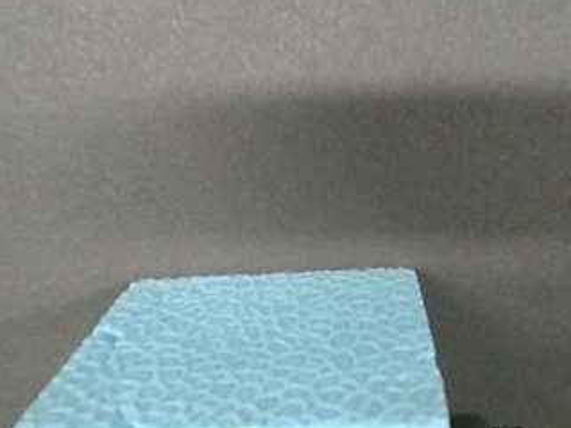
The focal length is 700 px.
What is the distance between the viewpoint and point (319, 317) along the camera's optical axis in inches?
4.70

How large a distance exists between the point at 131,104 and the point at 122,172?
1.4 cm

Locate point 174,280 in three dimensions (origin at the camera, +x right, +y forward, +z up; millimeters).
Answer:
(-22, 141, -13)

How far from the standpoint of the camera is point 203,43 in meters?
0.132

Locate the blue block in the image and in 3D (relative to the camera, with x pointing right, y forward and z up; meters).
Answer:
(238, 427), at (-0.006, 0.091, -0.028)

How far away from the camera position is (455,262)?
0.450ft

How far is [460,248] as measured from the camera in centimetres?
13.6

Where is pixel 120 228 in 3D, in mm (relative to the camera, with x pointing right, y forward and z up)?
(-33, 142, -3)

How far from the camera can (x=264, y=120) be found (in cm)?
13.4

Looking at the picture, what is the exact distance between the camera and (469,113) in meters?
0.130

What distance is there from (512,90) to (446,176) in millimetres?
20

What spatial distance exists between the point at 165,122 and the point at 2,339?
0.192 ft

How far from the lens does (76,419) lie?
0.314 feet

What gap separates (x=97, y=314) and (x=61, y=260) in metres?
0.013

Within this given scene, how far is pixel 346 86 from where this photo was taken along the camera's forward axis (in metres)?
0.131
